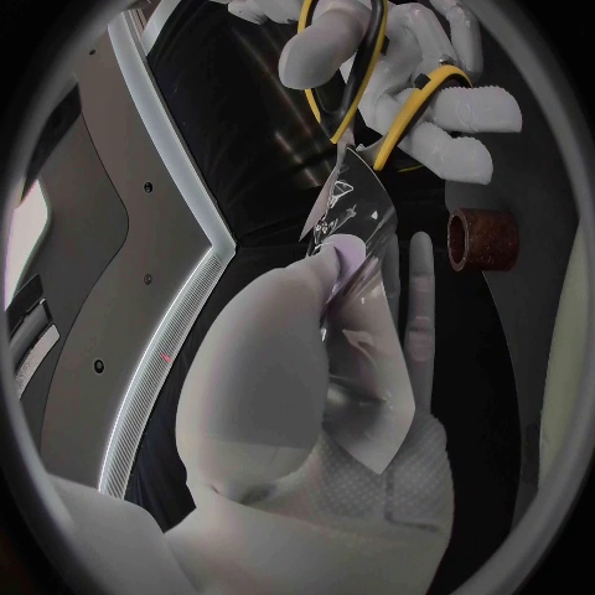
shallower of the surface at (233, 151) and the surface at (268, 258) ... The surface at (233, 151)
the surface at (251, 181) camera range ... 97 cm
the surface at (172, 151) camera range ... 78 cm
